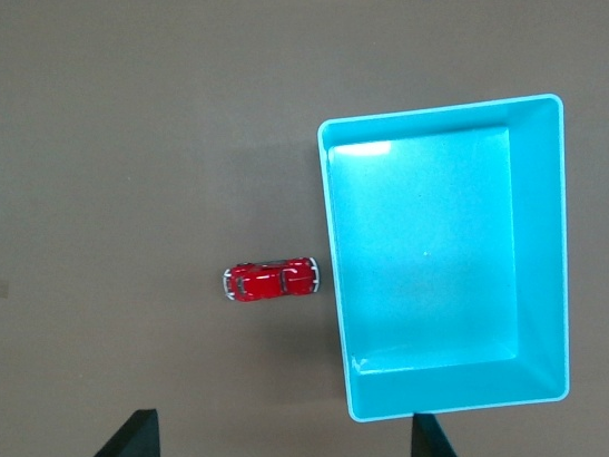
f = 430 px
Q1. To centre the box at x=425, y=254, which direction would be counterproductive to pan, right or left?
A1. left

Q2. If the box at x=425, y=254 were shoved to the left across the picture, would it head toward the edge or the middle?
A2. the middle

